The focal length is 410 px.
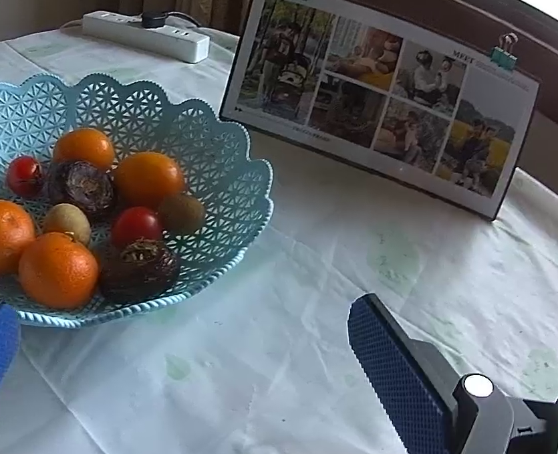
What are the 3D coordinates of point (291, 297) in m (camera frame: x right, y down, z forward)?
(0.008, 0.041, 0.239)

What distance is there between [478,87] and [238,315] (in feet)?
0.971

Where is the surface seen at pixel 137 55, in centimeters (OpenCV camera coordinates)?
(-17.0, -21.3, 45.7)

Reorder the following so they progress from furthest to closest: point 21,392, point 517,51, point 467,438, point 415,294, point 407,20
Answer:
point 517,51 → point 407,20 → point 415,294 → point 21,392 → point 467,438

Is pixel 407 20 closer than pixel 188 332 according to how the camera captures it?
No

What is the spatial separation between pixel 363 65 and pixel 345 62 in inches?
0.66

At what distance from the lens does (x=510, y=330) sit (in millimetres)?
265

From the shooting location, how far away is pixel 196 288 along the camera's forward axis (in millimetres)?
154

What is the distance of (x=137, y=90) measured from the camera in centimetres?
27.6

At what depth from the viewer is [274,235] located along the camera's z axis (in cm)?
27.5

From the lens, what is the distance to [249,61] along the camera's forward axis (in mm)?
360

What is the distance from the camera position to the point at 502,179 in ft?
1.186

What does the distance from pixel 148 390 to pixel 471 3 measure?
860 millimetres

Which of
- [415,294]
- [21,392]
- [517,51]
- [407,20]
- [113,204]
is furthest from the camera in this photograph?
[517,51]

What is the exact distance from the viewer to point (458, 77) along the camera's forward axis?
1.107 feet

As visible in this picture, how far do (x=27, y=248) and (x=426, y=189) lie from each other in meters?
0.335

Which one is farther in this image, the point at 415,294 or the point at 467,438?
the point at 415,294

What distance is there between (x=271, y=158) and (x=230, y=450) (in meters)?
0.244

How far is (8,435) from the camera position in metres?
0.129

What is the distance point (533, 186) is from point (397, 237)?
242mm

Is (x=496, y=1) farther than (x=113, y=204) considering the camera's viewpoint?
Yes

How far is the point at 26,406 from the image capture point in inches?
5.59

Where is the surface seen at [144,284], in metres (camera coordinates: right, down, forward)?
(-0.060, 0.027, 0.179)
